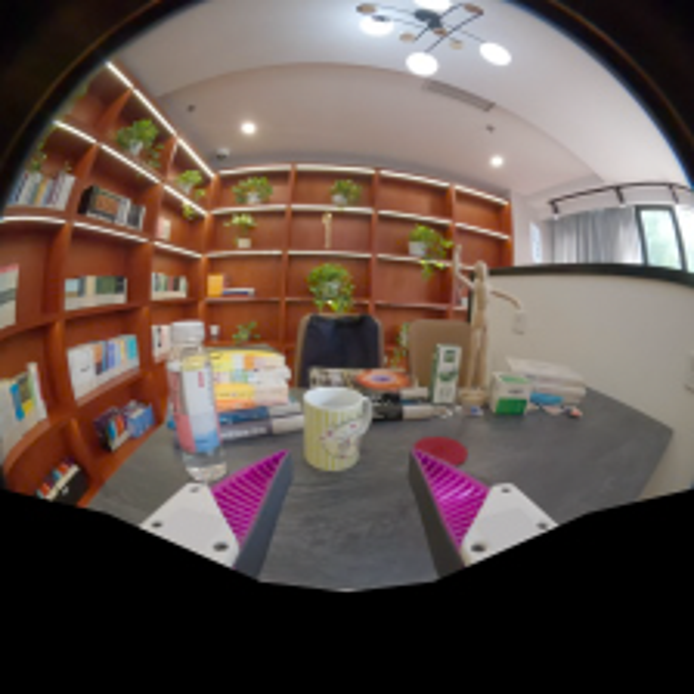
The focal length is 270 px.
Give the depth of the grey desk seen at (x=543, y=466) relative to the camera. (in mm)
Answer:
approximately 293 mm
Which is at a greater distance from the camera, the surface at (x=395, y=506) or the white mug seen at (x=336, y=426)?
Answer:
the white mug seen at (x=336, y=426)
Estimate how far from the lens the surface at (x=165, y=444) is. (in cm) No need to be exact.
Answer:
approximately 33 cm
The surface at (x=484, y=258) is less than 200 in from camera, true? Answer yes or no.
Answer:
yes
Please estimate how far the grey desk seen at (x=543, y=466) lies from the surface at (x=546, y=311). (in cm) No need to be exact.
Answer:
approximately 81 cm
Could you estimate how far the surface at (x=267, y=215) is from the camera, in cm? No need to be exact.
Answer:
approximately 231 cm
